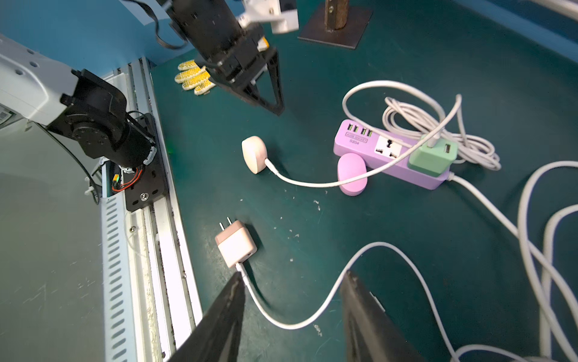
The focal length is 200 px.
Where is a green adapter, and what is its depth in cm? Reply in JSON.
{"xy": [433, 157], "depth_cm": 25.1}
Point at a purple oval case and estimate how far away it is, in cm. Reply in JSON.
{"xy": [351, 173], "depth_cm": 30.2}
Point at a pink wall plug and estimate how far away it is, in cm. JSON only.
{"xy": [235, 247], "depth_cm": 27.7}
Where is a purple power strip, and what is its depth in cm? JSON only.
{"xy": [387, 153], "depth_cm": 30.3}
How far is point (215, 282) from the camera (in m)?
0.29
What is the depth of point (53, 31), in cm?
44.4
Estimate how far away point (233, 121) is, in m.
0.41
